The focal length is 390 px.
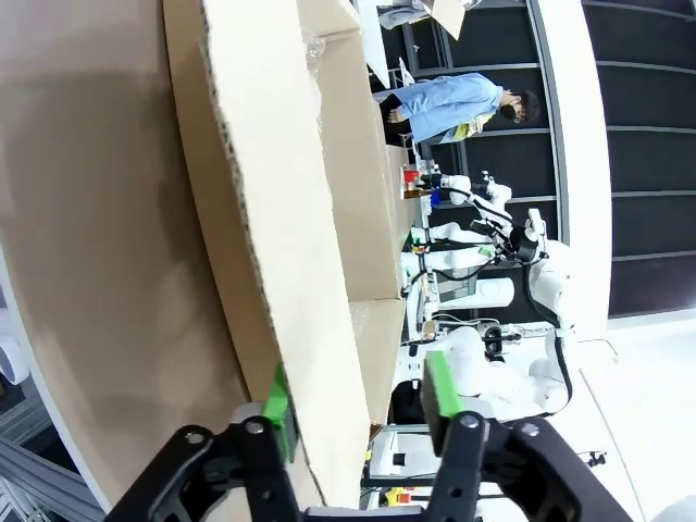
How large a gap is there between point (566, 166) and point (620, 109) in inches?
44.87

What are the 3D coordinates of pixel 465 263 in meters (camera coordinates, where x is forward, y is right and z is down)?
(2.274, 0.702, -0.020)

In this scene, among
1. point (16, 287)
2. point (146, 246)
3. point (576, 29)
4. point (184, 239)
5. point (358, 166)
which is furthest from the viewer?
point (576, 29)

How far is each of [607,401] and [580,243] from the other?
2.072 meters

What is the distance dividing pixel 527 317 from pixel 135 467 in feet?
19.238

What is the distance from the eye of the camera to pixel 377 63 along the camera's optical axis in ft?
4.353

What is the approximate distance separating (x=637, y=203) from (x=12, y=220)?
5.724 meters

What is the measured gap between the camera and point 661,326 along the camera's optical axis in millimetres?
4335

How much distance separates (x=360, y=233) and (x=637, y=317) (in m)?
5.826

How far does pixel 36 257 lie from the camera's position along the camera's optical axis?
0.450ft

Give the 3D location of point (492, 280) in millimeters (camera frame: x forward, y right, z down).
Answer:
(4588, 1756, 158)

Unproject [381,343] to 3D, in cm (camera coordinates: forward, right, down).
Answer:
(49.8, 4.3, 9.7)

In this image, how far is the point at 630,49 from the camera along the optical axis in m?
3.585

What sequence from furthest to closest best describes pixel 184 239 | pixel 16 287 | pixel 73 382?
pixel 184 239 > pixel 73 382 > pixel 16 287

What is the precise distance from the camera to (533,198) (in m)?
4.691

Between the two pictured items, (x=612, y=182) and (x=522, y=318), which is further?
(x=522, y=318)

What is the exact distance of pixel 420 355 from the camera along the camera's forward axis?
3.896 ft

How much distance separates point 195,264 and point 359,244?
0.320 metres

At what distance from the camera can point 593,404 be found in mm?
3548

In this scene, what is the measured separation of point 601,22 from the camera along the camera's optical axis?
3.580m

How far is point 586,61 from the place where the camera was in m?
3.796

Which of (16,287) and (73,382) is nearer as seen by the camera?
(16,287)

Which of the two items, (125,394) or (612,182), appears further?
(612,182)
